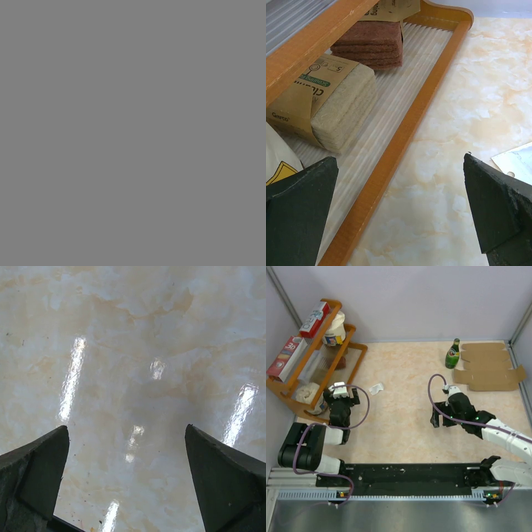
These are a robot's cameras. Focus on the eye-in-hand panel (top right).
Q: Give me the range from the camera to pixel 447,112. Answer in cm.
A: 29.7 cm or so.
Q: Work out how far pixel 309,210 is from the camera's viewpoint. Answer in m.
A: 0.104 m from the camera.
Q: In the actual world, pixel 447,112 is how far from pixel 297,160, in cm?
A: Around 19.5 cm, point to point.
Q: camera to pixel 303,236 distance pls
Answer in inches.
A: Estimated at 3.8 in.
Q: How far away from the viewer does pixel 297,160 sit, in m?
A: About 0.212 m.
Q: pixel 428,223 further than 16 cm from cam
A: Yes
